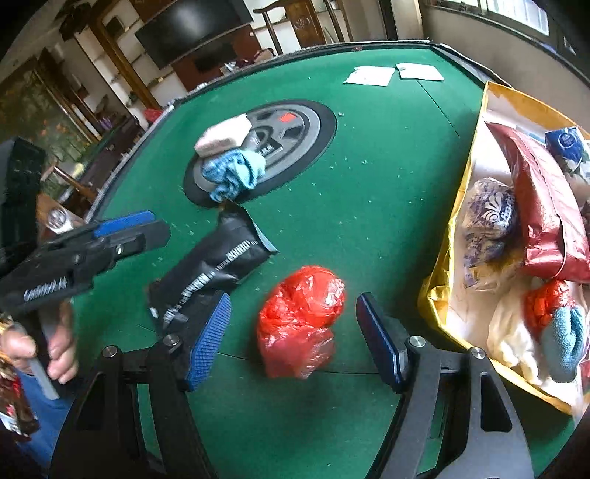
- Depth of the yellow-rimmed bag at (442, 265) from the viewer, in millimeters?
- 99 millimeters
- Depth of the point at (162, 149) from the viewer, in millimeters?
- 428 millimeters
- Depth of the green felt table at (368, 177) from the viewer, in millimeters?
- 196 millimeters
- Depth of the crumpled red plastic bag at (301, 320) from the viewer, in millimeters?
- 122 millimeters
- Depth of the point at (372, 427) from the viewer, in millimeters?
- 98 millimeters
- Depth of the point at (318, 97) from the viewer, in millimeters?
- 311 millimeters
